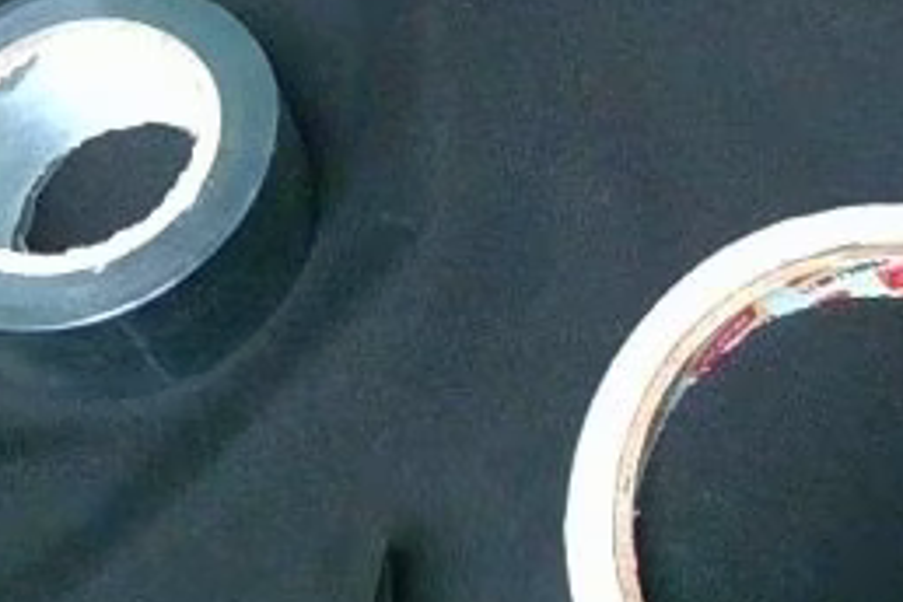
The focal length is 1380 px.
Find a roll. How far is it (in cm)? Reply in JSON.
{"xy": [180, 250], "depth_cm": 18.5}
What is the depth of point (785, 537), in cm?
18.3
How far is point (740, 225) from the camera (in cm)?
20.8
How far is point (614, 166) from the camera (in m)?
0.21
